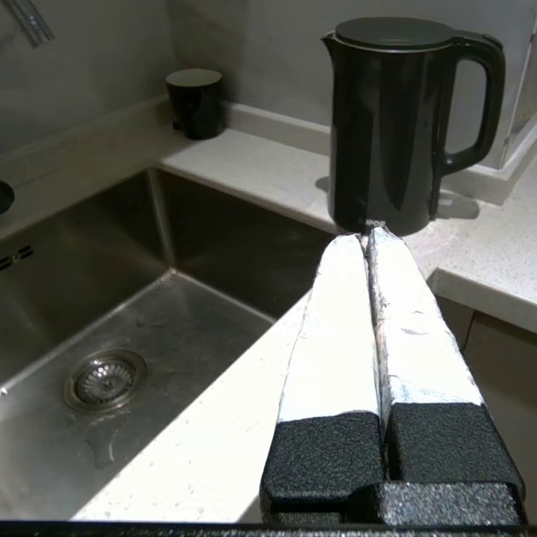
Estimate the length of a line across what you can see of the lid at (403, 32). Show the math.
True size ≈ 12.1 cm
Edges: (335, 30), (452, 35)
Size in pixels = sqrt((452 - 335)^2 + (35 - 30)^2) = 117 px
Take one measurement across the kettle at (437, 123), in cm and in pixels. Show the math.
True size ≈ 18.8 cm
Edges: (331, 128), (497, 121)
Size in pixels = sqrt((497 - 331)^2 + (128 - 121)^2) = 166 px
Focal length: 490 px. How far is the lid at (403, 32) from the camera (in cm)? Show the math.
Distance = focal length * true size / size in pixels = 490 * 12.1 / 117 = 50.7 cm
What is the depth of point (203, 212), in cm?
75.1
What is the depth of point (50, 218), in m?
0.624
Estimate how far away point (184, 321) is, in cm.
77.1
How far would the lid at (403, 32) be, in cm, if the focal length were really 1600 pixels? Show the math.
Distance = focal length * true size / size in pixels = 1600 * 12.1 / 117 = 165.5 cm
